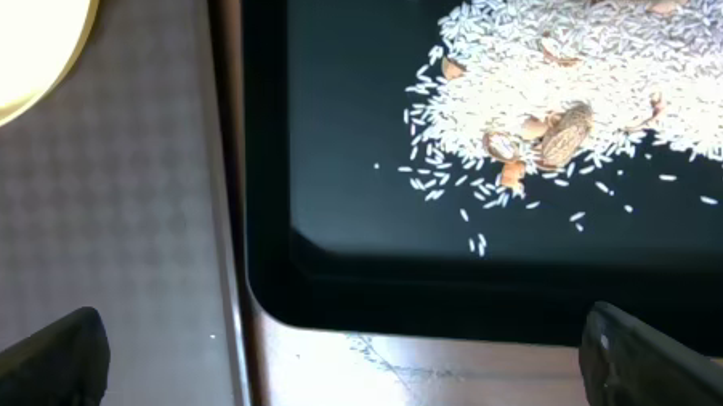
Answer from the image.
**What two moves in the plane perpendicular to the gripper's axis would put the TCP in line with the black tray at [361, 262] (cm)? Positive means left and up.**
[-1.3, -8.5]

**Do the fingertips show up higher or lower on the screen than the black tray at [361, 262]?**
lower

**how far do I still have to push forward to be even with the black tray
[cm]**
14.7

